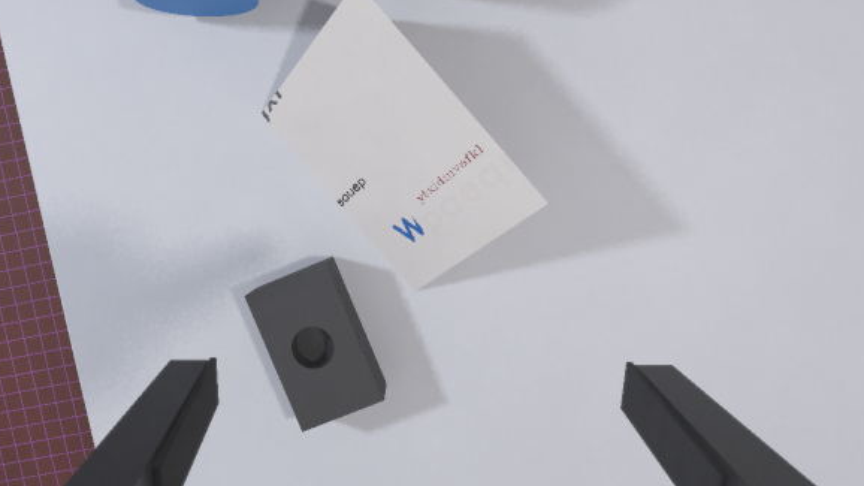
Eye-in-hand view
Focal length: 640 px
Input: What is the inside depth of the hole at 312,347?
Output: 0.014 meters
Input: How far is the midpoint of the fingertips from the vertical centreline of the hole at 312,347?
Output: 0.076 meters
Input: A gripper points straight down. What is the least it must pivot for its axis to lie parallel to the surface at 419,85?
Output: 51°
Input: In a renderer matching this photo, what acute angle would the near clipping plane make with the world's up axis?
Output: 84°
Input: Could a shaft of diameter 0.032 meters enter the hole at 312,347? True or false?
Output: false
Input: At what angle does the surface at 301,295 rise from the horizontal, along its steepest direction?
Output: 0°
